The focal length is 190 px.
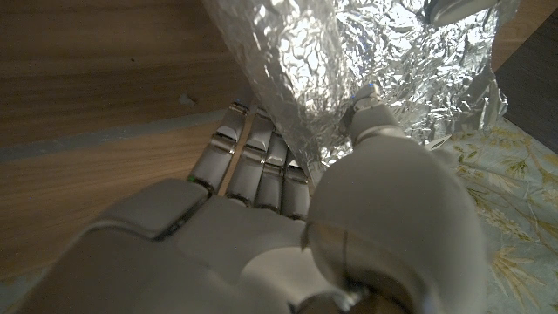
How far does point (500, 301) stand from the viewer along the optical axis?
0.357 metres

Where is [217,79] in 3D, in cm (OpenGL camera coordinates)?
(-8.3, 9.9, -24.6)

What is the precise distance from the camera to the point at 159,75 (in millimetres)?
216

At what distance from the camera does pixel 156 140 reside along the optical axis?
0.899 ft

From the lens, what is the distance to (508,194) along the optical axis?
21.71 inches

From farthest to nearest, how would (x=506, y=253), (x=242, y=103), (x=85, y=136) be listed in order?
1. (x=506, y=253)
2. (x=85, y=136)
3. (x=242, y=103)

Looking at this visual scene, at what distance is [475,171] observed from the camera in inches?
24.15

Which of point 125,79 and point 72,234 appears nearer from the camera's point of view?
point 125,79

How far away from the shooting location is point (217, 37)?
213 millimetres

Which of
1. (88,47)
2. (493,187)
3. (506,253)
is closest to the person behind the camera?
(88,47)

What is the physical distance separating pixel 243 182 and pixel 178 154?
0.801ft

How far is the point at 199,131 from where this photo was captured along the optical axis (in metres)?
0.292

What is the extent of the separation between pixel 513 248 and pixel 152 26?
2.370ft

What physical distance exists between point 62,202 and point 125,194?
0.073 metres

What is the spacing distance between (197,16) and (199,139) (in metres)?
0.156

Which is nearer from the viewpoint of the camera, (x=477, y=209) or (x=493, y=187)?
(x=477, y=209)

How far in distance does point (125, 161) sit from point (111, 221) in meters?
0.280

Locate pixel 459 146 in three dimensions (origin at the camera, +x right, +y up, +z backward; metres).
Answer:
(0.618, 0.057, -0.676)

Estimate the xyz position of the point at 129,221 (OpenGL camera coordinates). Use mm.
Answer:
(-46, -16, -59)

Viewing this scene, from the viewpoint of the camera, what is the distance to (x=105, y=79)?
0.198 m

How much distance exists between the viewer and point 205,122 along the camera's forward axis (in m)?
0.285

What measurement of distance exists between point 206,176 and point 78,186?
0.310 m
